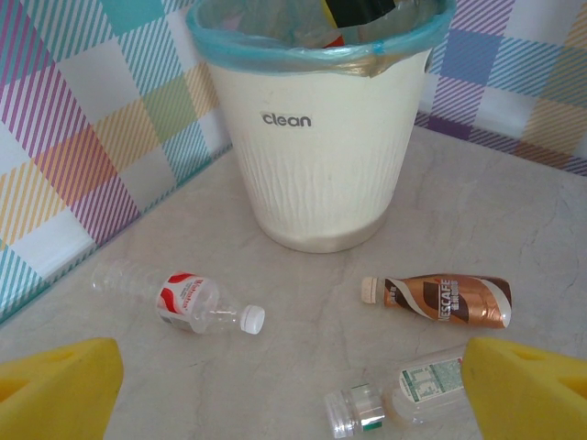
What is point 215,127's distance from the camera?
0.697 m

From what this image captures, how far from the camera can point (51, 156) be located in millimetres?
476

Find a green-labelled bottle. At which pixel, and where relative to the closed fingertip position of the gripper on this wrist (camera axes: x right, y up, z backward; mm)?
(404,400), offset (108, -134, -244)

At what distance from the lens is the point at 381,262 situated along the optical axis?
504 mm

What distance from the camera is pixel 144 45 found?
0.517 meters

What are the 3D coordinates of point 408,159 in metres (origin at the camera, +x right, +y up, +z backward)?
(0.217, 0.112, -0.648)

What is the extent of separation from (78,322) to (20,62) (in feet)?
1.070

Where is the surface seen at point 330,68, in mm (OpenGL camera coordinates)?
(35, 127, -297)

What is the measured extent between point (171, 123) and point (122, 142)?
9.2cm

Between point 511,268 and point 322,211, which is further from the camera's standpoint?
point 511,268

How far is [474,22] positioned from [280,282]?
0.548m

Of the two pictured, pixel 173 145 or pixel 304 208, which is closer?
pixel 304 208

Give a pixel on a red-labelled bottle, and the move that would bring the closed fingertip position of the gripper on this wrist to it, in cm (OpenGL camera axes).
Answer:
(188, 302), offset (-11.6, -5.8, -32.3)

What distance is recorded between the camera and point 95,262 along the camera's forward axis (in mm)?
548

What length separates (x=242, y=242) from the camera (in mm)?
550

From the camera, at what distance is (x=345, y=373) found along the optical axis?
0.407 metres

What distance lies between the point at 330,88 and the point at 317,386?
312 millimetres

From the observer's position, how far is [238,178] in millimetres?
652

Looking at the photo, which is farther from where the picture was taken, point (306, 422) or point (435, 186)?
point (435, 186)
